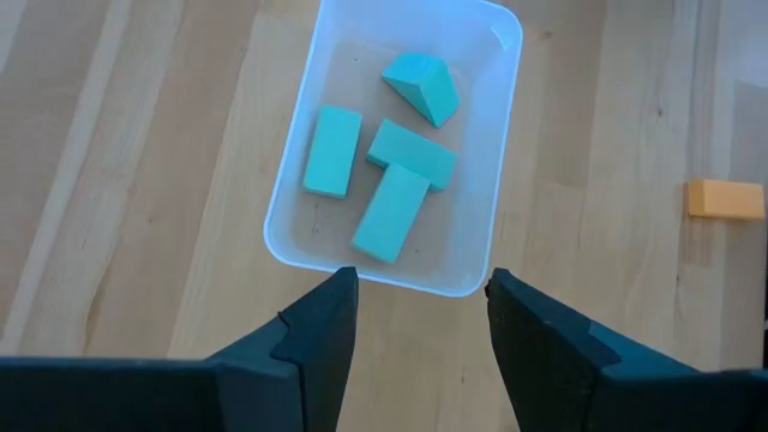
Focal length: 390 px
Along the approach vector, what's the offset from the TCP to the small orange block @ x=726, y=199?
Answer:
~0.223 meters
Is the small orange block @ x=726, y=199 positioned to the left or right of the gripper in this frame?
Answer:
right
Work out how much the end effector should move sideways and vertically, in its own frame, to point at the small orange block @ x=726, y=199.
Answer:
0.282 meters right / 0.041 meters down
